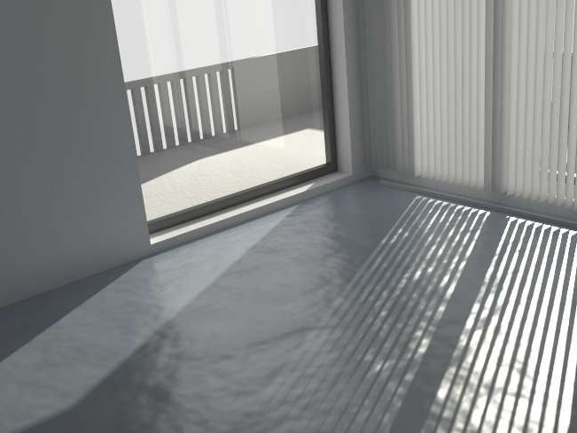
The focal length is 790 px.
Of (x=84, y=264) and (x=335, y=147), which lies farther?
(x=335, y=147)

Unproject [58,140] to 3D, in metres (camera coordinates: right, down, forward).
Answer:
(-2.12, -0.70, 7.34)

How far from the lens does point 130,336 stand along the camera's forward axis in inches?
255

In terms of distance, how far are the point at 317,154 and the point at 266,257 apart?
8.22 ft

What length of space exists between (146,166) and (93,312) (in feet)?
6.49

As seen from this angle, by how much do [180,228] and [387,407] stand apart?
13.3 feet

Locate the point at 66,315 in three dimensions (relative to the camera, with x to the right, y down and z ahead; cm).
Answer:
(-196, 88, 698)

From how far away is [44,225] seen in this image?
7.41 m

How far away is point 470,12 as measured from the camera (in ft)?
27.1

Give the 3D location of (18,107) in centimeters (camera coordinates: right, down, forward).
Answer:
(-238, -96, 704)

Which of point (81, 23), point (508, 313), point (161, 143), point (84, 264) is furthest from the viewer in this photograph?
point (161, 143)

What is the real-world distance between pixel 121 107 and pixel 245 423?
377 cm

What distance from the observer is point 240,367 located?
5850 millimetres

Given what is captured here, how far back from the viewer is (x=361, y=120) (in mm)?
9933

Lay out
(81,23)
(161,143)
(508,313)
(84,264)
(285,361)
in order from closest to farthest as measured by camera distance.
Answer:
(285,361), (508,313), (81,23), (84,264), (161,143)

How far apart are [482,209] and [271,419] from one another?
14.5 ft

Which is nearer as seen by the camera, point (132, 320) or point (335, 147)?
point (132, 320)

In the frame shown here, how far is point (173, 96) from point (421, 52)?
2.83 metres

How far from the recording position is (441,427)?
4.91 meters

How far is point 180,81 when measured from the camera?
8467mm

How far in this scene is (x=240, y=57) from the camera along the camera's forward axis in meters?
8.93

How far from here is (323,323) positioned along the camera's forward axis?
6.41 m

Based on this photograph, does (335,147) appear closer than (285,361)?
No
